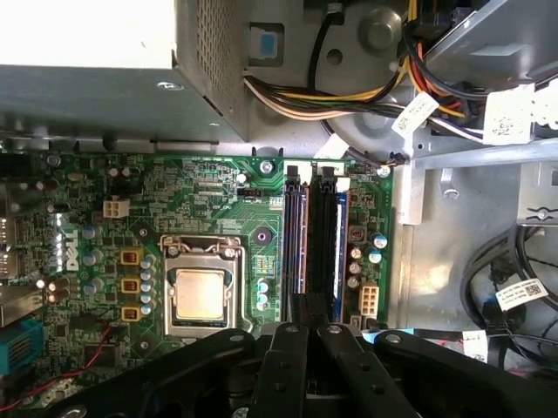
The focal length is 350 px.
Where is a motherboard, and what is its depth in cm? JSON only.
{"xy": [142, 254], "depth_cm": 21.6}
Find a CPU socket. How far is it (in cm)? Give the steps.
Position in the image: (204, 266)
Opposite edges: (164, 286), (243, 286)
Span in the image = 243 - 164 = 79 px
Physical span ≈ 5.0 cm
Depth = focal length × physical span / span in the image = 350 × 5.0 / 79 = 22.2 cm
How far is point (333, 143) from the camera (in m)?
0.213
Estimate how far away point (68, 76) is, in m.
0.077
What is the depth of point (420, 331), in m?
0.215
